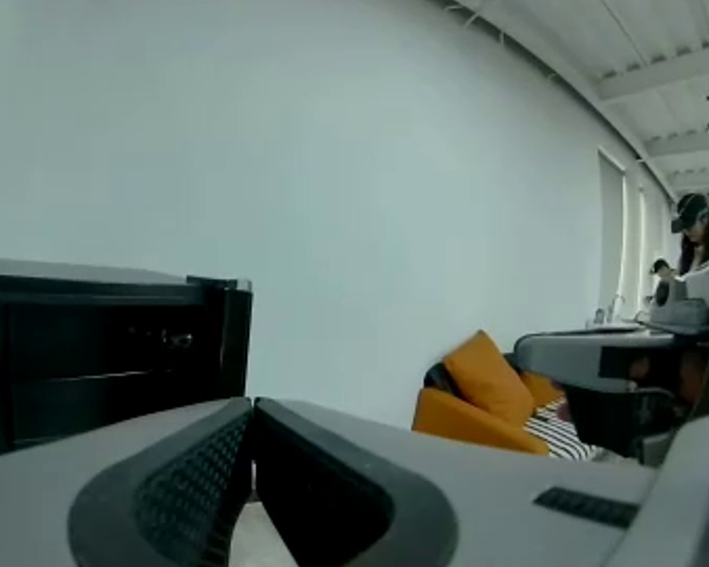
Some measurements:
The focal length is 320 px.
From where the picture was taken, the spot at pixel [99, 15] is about 63.9 cm away.
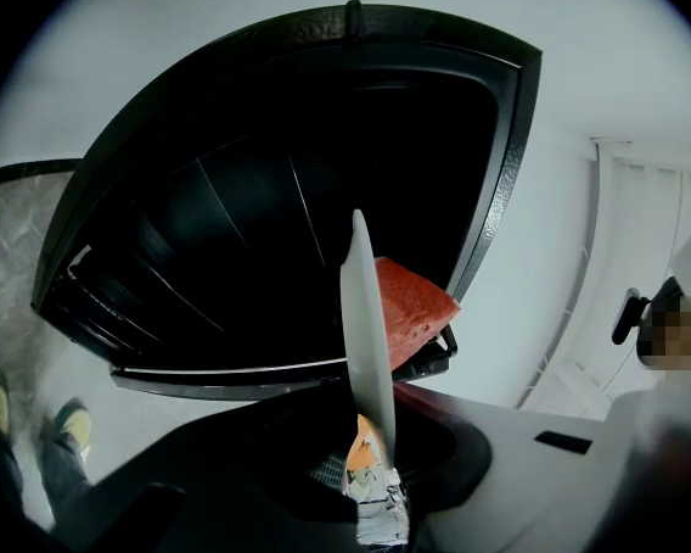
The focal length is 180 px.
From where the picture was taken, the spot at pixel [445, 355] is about 24.1 cm away.
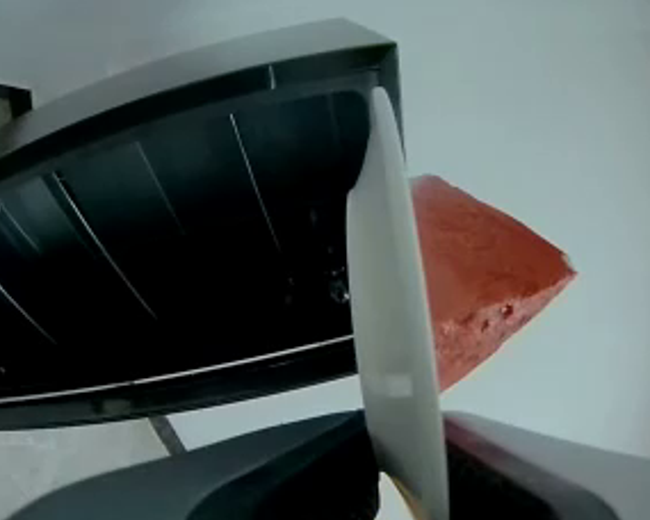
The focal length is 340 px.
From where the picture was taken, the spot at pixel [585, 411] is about 130.5 cm away.
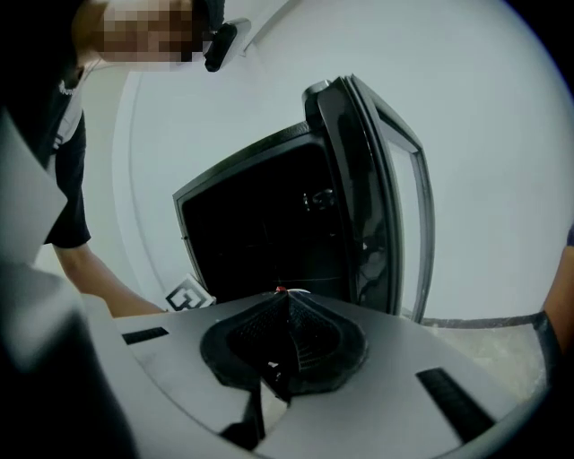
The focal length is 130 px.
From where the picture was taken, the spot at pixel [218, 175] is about 21.4 cm away.
